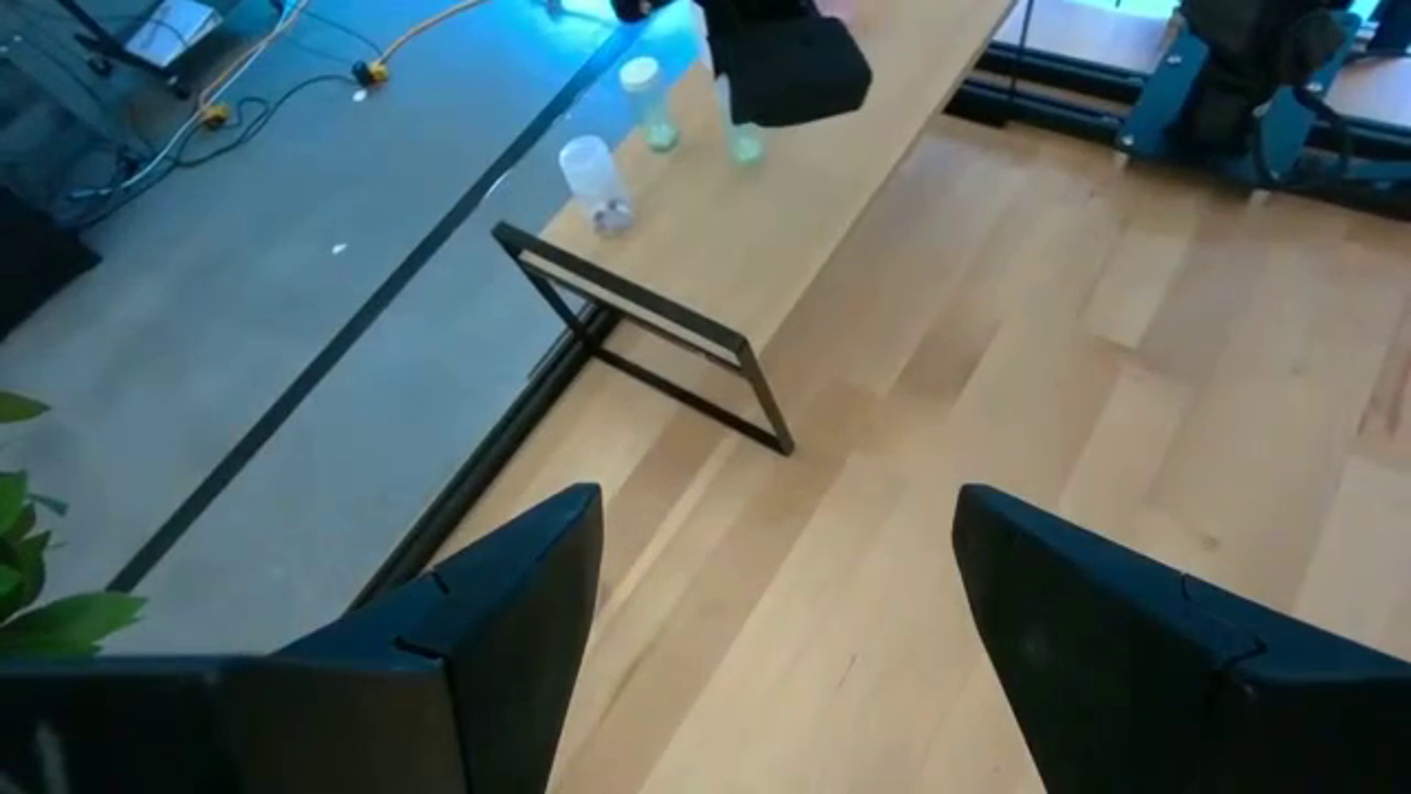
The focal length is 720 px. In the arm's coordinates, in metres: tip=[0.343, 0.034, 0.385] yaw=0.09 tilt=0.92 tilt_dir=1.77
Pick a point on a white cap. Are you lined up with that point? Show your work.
White cap: at (640, 73)
Spot straight below the gripper: (827, 770)
Error right in the image ~ -0.084 m
Error up in the image ~ 0.394 m
Image right, in the arm's axes = (cos(yaw), sin(yaw)) = (cos(0.09), sin(0.09)) = (0.996, 0.090)
Image up, in the arm's axes = (-sin(yaw), cos(yaw)) = (-0.090, 0.996)
Move = error right * image right + error up * image up = -0.084 * (0.996, 0.090) + 0.394 * (-0.090, 0.996) = (-0.119, 0.385) m
Target = tip + move = (0.343, 0.034) + (-0.119, 0.385) = (0.224, 0.419) m
Distance to move = sqrt((-0.119)**2 + 0.385**2) = 0.403 m
Lined up (within 0.02 m)? 0.403 >= 0.02, so no
